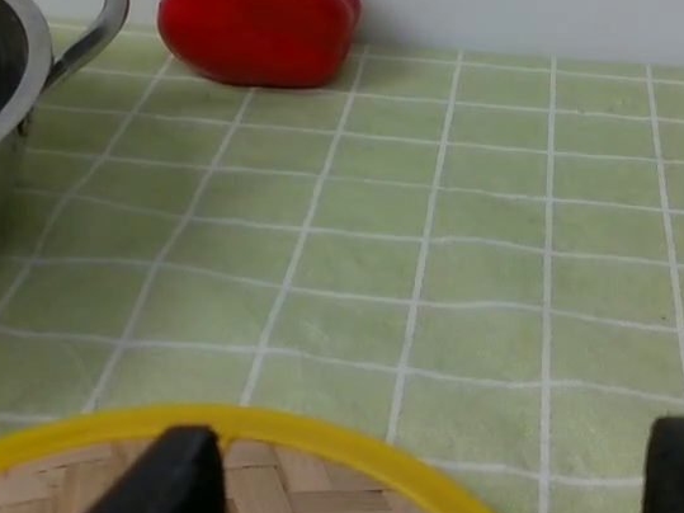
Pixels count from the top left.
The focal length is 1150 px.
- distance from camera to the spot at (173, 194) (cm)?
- About 39.7 cm.
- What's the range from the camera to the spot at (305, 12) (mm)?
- About 459 mm.
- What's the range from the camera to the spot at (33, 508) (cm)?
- The camera is 24.6 cm from the spot at (33, 508).
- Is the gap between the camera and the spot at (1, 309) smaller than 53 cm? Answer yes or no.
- Yes.
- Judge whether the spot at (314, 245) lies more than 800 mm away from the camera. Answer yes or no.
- No.
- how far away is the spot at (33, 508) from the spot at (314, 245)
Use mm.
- Close to 146 mm.
